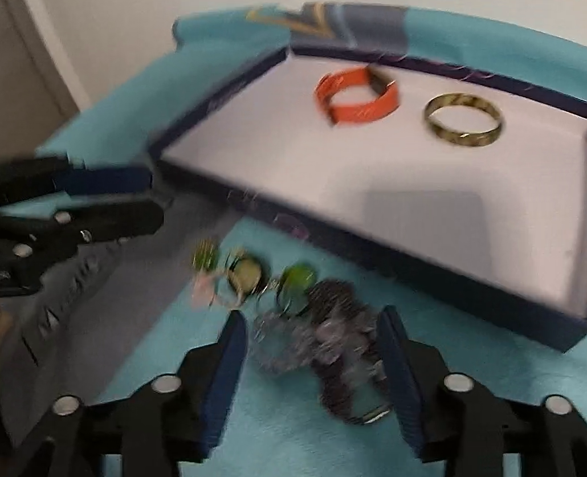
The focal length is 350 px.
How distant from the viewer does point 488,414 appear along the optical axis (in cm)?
6.0

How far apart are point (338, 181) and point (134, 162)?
0.661 ft

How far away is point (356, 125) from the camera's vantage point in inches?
9.83

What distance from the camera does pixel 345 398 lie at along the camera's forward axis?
0.137 m

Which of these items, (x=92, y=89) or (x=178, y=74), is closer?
(x=178, y=74)

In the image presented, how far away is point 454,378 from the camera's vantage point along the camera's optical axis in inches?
2.93

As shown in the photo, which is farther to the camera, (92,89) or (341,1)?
(92,89)

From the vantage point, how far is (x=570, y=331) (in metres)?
0.105

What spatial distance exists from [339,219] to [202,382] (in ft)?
0.449

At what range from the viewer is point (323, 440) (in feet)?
0.423

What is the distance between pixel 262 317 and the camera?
17.3 centimetres

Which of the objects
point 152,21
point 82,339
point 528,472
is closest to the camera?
point 528,472

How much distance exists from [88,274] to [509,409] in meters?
0.256

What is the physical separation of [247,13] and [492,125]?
38.6 centimetres

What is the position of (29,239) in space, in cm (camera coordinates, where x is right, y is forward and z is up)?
(-11.2, 11.7, -0.1)

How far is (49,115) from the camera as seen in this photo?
1097mm

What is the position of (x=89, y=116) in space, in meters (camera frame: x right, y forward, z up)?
(-0.297, 0.420, 0.173)

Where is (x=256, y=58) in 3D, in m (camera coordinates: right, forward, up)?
(-0.048, 0.388, 0.221)

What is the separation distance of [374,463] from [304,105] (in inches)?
10.41

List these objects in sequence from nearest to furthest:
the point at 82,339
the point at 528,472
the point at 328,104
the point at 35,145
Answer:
the point at 528,472, the point at 82,339, the point at 328,104, the point at 35,145

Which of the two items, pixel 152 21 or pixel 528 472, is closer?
pixel 528 472

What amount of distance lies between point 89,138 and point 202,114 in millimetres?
203

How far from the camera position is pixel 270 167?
0.242 meters
